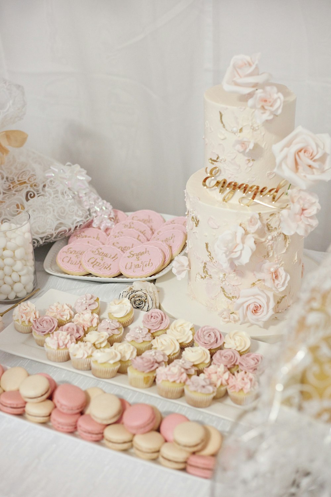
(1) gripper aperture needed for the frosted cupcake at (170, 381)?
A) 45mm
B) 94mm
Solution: A
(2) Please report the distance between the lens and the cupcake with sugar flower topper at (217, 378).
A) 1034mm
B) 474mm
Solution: A
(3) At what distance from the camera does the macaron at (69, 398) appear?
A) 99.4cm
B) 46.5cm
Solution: A
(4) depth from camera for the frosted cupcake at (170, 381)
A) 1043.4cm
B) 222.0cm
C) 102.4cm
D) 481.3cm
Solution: C
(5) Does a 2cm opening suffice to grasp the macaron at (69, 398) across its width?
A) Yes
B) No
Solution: B
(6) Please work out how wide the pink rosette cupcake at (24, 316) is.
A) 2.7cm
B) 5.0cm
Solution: B
